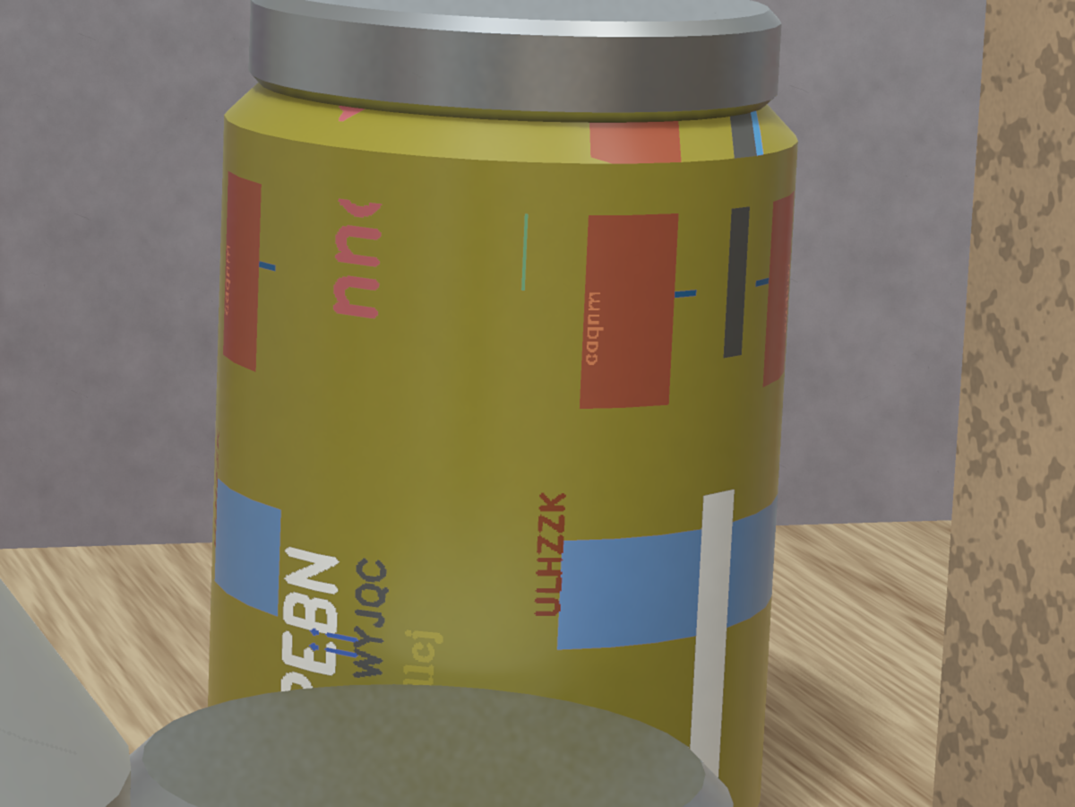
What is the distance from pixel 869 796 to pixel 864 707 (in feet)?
0.181

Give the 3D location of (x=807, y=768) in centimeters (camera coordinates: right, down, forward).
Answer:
(4.6, 6.3, 63.1)

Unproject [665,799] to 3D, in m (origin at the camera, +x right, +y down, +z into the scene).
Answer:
(0.017, 0.053, 0.491)

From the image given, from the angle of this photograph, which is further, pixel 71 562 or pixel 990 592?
pixel 71 562

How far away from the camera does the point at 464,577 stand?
21.36 inches

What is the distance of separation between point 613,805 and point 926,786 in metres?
0.148

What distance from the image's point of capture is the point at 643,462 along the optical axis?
0.545 m

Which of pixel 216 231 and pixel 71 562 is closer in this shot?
pixel 71 562

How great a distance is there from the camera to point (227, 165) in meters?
0.564

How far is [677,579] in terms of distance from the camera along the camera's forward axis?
1.813ft

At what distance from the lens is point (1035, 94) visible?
0.476 m

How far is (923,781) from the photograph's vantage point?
0.626 meters

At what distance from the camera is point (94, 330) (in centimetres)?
389.8

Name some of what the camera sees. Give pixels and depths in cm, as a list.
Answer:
- jar [506, 357]: 53.6 cm

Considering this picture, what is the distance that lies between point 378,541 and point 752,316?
0.066 metres

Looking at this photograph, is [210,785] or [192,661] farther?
[192,661]

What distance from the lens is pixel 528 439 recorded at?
0.539 meters

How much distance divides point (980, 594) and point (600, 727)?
2.46 inches
